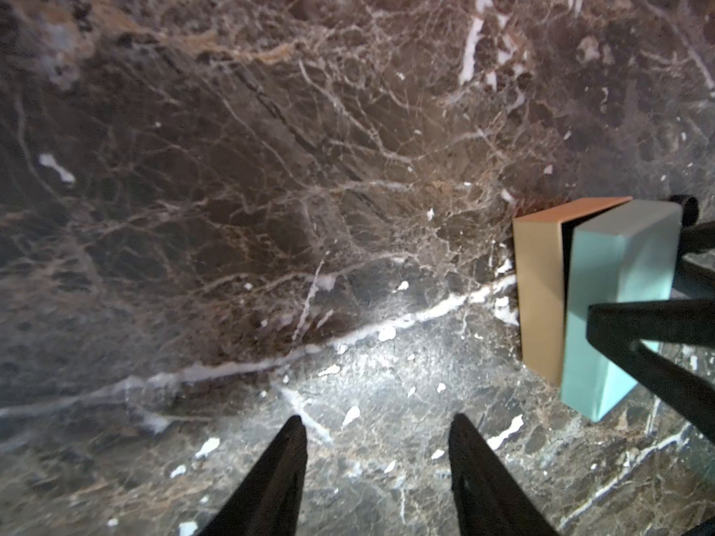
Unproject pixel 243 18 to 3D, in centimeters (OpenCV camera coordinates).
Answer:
(-3.6, -7.4, 9.6)

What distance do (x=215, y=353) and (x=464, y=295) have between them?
107 millimetres

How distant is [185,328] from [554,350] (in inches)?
6.24

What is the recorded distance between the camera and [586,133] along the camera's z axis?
0.491ft

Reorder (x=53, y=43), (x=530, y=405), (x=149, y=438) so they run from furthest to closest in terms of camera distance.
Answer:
(x=530, y=405)
(x=149, y=438)
(x=53, y=43)

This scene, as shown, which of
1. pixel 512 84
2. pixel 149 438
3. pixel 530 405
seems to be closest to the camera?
pixel 149 438

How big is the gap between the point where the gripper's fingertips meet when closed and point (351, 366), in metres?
0.034

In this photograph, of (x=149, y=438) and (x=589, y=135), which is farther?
(x=589, y=135)

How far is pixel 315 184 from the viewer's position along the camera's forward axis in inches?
4.39

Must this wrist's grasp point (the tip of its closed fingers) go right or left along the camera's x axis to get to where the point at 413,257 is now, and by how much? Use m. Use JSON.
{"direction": "right", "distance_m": 0.018}

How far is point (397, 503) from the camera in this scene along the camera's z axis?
148 mm

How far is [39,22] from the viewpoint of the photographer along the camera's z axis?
0.083 meters

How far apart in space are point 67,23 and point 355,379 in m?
0.140

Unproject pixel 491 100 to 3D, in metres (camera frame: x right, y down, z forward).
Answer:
(0.060, -0.070, 0.129)

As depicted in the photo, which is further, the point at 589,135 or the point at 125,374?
the point at 589,135

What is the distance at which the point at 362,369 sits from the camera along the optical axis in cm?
13.0

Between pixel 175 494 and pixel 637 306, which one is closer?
pixel 637 306

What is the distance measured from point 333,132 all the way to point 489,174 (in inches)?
2.91

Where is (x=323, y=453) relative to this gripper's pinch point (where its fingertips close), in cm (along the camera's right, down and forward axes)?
(-2.0, 2.6, 3.4)

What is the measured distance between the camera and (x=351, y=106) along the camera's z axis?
0.111 metres

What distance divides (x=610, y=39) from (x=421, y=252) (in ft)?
0.484

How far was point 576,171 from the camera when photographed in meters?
0.152

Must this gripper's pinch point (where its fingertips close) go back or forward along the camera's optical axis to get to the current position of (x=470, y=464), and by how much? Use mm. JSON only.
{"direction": "back", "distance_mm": 22}

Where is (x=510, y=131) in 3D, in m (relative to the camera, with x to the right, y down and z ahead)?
(0.071, -0.060, 0.135)

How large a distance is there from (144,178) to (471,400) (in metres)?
0.163

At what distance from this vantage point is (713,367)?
235 millimetres

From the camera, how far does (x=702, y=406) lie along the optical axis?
0.277 ft
